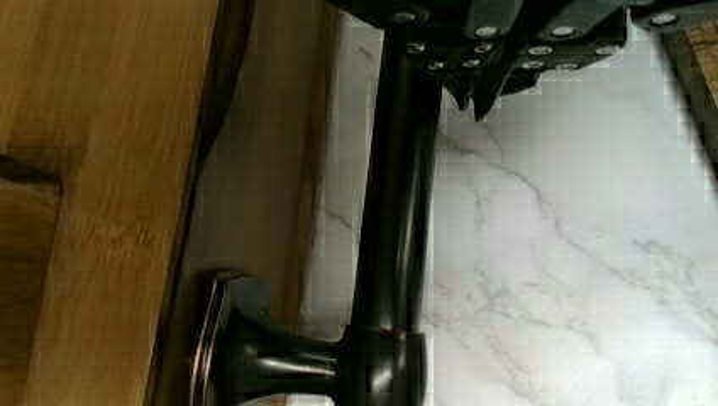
> Tell me the distance from the viewpoint to the spot at pixel x=671, y=51. In millimeters, please. Format: JSON
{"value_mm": 240}
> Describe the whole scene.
A dark, shiny bar runs up the middle of the view, with a flared mount at its lower end. Black gripper parts with silver fasteners reach in from the top. Brown wood-look panels fill the left side, and a white surface with grey veins fills much of the right.
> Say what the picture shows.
A black gripper is positioned at a dark, glossy bar with a flared mount, in front of a white veined surface and beside brown wood.
> Looking at this photo, would you say the handle near x=398, y=195 is nearer to the camera than the spot at pixel x=320, y=208? Format: JSON
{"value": true}
> How far off is the spot at pixel x=627, y=46 from whoever took this picture? In millimeters, please. Format: JSON
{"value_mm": 243}
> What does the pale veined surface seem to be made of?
Marble or a marble-look material
> Which of these is closer to the viewer: the spot at pixel x=85, y=117 or the spot at pixel x=551, y=131? Format: JSON
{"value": "spot at pixel x=85, y=117"}
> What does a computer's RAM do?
It temporarily holds the data and programs the computer is currently using.
